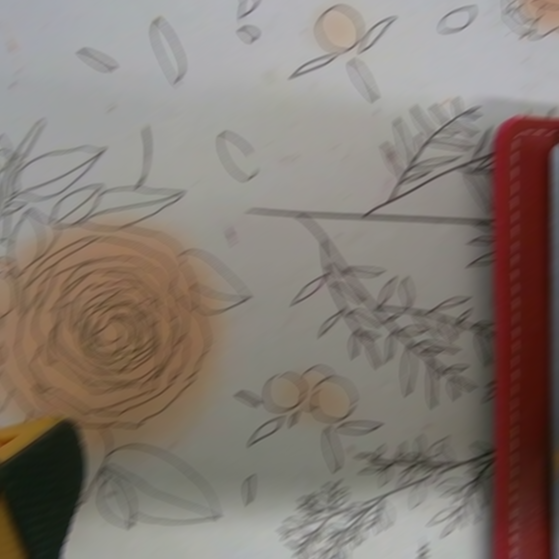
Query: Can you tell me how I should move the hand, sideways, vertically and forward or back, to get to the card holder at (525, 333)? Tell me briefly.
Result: Travel 4.0 centimeters to the right, 1.7 centimeters up and 1.2 centimeters forward.
